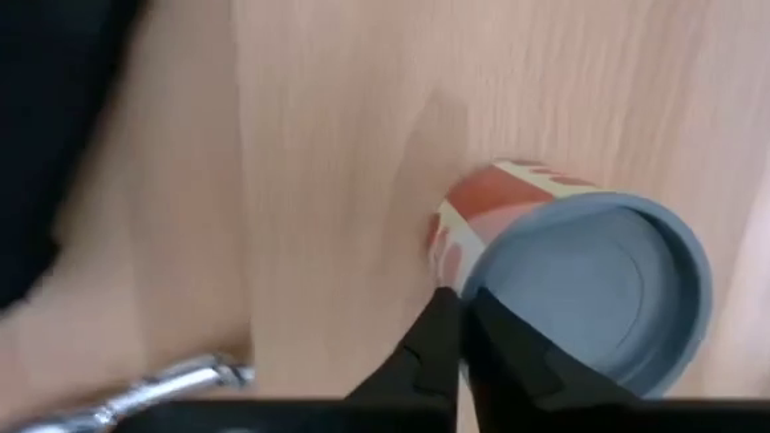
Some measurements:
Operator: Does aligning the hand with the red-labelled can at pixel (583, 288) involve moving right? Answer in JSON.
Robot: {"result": true}
